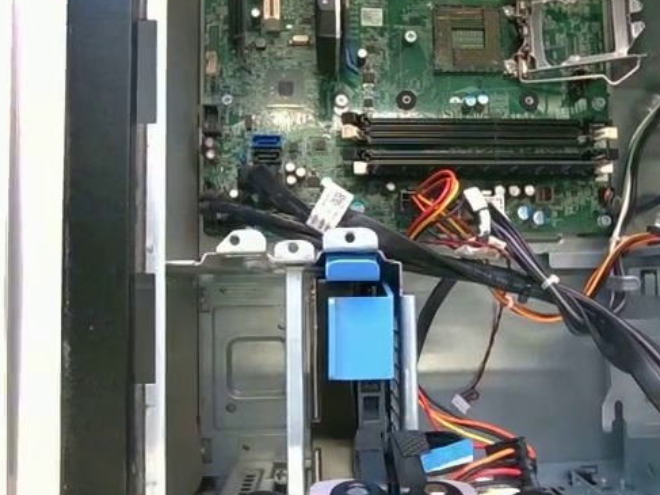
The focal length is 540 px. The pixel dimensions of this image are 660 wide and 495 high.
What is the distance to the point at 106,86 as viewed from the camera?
0.16m

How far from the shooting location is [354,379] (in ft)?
0.55

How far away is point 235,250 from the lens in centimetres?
16.8

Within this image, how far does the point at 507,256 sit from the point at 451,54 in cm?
13.1

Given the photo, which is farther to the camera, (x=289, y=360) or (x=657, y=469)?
(x=657, y=469)

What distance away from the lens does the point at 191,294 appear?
30.0 cm

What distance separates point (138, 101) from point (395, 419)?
0.13 meters

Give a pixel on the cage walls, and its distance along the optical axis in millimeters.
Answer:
[296,365], 171 millimeters

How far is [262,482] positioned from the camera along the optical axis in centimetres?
28.7

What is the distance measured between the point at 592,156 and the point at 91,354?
0.28m

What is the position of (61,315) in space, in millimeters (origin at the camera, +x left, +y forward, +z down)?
(74, 151, 19)

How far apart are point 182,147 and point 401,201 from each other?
0.384ft

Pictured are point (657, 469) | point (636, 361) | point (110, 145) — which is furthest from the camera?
point (657, 469)

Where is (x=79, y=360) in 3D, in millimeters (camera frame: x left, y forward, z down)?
(69, 150, 31)

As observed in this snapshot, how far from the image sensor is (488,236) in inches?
10.18

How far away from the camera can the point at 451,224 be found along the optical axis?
10.50 inches

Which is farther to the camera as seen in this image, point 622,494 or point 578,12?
point 578,12

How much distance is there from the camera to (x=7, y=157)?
329mm
